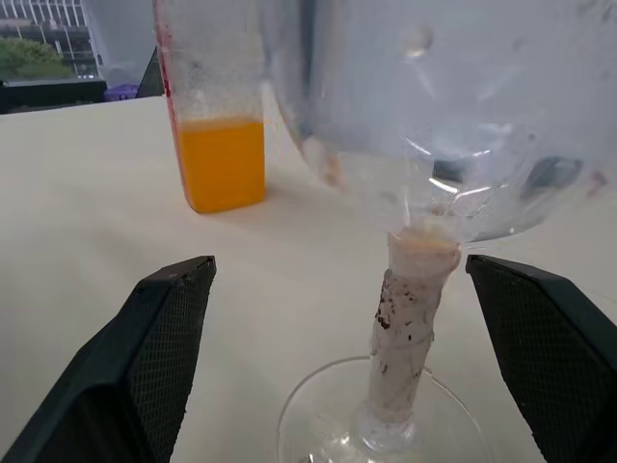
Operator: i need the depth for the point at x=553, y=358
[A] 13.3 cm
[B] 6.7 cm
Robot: B
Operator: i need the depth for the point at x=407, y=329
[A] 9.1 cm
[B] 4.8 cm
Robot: A
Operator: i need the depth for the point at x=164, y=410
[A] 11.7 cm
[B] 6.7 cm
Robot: B
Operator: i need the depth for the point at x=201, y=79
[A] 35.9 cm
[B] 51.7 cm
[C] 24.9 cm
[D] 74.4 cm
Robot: C
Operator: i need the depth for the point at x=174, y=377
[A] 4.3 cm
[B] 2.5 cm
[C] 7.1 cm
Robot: C
